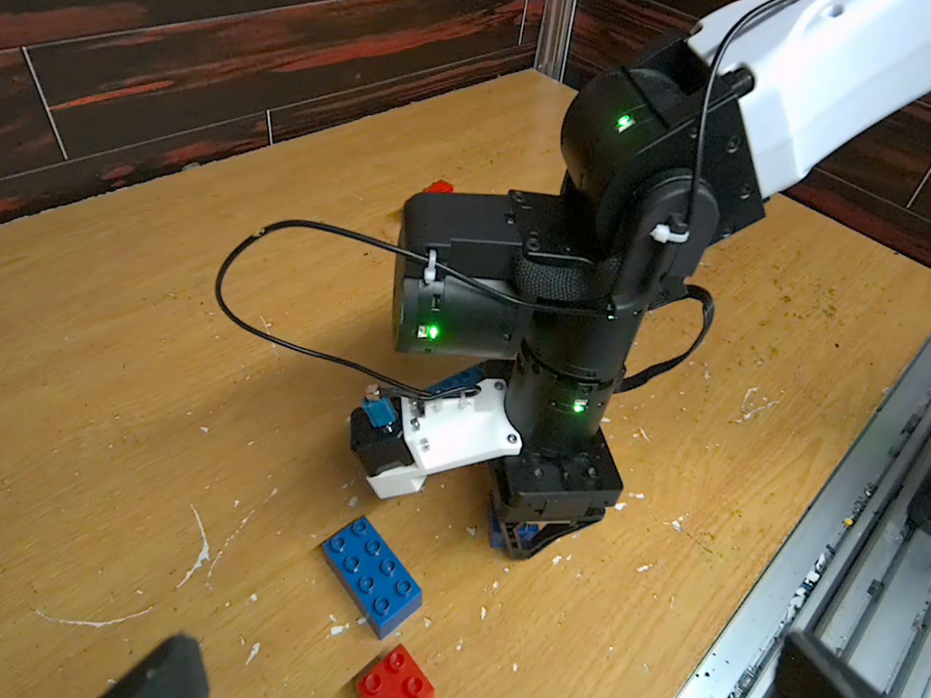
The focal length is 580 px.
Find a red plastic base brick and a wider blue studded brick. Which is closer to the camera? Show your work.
Red plastic base brick: pixel (395, 690), depth ≈ 31.9 cm
Wider blue studded brick: pixel (383, 589), depth ≈ 35.5 cm
Comparison: 31.9 < 35.5
Answer: red plastic base brick
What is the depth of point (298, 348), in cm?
50.0
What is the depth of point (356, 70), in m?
0.785
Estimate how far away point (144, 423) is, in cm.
43.8
